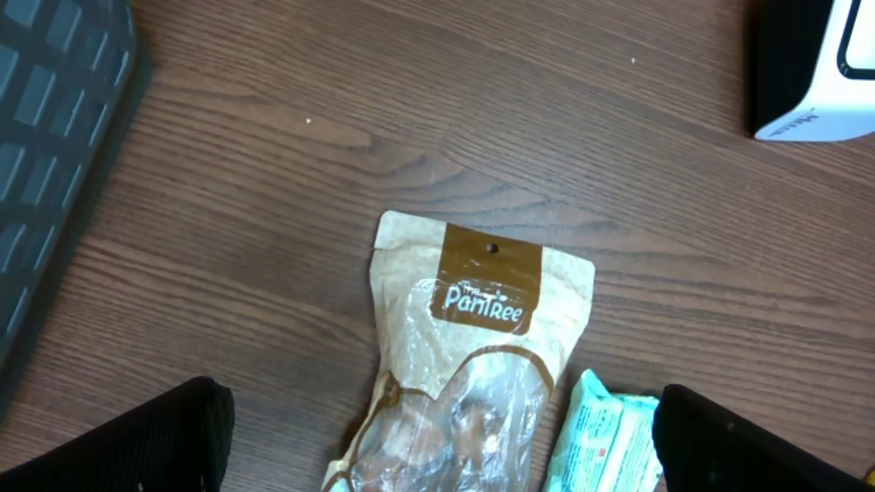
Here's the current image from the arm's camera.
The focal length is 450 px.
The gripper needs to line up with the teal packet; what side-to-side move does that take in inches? 4.3 to the right
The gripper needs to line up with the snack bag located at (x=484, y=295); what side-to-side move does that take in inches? 1.2 to the right
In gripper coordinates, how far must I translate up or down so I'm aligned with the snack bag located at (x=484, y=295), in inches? 3.2 down
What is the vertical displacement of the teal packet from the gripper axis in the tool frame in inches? 7.1 down
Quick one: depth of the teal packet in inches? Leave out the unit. 11.4
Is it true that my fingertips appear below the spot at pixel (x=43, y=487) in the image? no
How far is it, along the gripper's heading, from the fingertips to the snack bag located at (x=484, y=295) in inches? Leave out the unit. 6.7
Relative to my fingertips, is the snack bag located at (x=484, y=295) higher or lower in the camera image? higher
